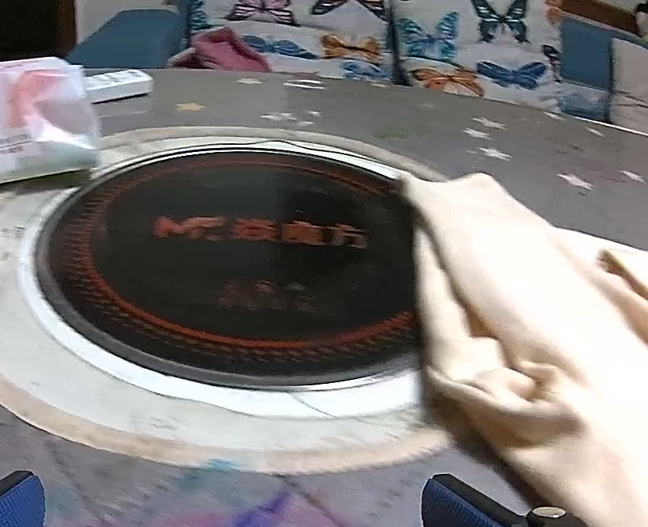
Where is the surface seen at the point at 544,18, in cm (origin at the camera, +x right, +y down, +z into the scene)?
(77.9, -85.2, 181.7)

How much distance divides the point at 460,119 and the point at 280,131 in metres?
0.192

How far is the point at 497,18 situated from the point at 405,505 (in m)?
1.934

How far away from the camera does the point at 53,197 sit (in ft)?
1.064

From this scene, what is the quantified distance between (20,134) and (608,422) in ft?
1.088

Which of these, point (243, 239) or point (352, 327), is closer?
point (352, 327)

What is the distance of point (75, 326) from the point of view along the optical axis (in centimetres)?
23.0

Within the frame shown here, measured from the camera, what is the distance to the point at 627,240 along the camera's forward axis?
14.72 inches

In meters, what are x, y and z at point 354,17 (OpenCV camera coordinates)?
(0.115, -0.776, 1.746)

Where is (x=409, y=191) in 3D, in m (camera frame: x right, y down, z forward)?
(0.051, -0.043, 0.346)

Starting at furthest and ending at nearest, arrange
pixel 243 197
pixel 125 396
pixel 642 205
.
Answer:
pixel 642 205, pixel 243 197, pixel 125 396

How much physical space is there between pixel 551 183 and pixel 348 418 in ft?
1.022

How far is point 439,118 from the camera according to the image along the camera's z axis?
0.535 metres

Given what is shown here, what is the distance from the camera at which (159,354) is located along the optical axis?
22.4cm

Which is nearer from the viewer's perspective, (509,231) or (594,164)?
(509,231)

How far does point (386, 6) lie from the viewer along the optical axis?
177.8cm

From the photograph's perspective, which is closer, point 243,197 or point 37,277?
point 37,277

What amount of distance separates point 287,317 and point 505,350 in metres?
0.095

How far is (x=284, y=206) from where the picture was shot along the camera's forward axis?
0.346m

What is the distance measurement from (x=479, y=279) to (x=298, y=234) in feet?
0.333

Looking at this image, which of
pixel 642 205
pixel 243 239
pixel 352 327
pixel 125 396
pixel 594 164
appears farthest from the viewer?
pixel 594 164

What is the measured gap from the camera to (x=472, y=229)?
320 mm

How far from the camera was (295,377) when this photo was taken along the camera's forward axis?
223 mm
